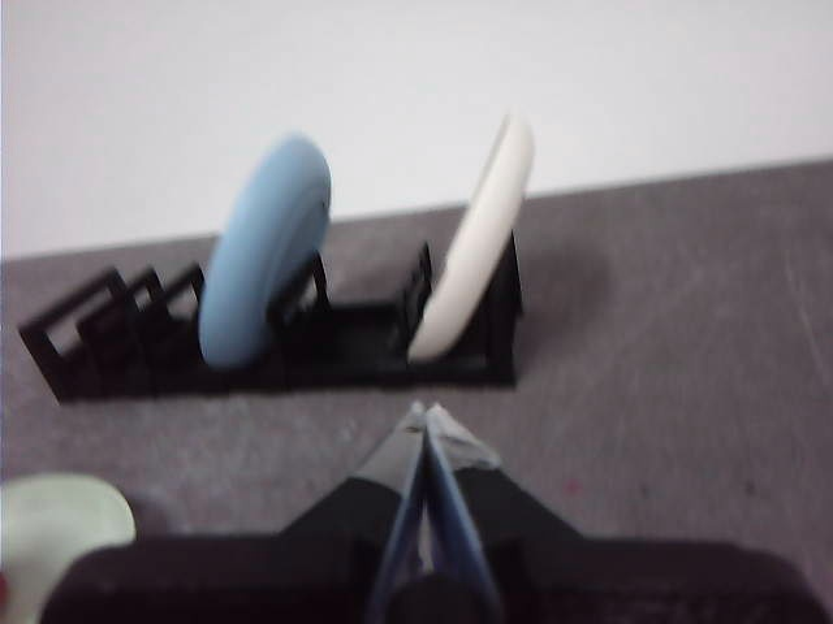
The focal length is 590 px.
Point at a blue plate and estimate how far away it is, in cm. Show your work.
Pixel: (279, 221)
Edges: (207, 361), (317, 149)
Apparent size = sqrt((317 - 207)^2 + (361 - 149)^2) = 239 px
True size: about 17.5 cm
Distance = focal length * true size / apparent size = 590 * 17.5 / 239 = 43.2 cm
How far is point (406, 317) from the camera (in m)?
0.469
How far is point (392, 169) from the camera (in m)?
0.800
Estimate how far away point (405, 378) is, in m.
0.443
